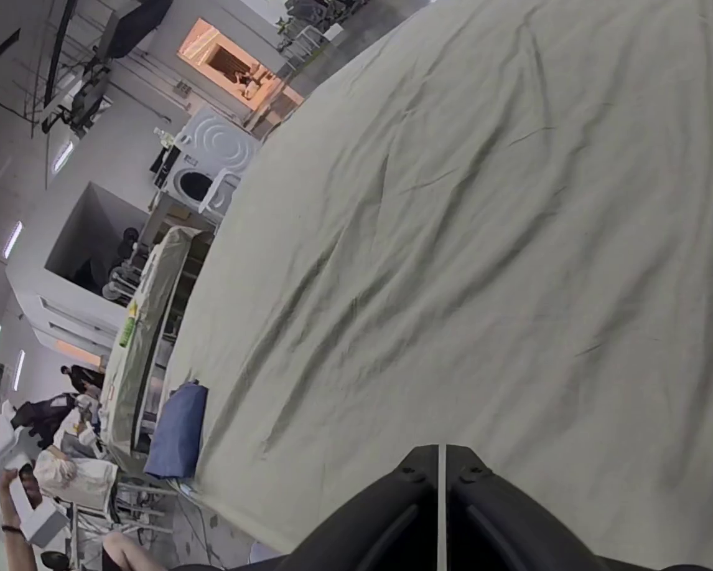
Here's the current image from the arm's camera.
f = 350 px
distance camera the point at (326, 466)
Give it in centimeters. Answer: 30.1cm
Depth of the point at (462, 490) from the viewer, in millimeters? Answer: 72mm
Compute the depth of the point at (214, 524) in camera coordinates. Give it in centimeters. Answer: 130.2cm
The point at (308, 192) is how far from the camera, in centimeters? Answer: 61.4cm
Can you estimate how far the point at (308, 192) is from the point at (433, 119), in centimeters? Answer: 27.3cm
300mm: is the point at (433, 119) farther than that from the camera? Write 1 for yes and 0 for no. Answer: 1
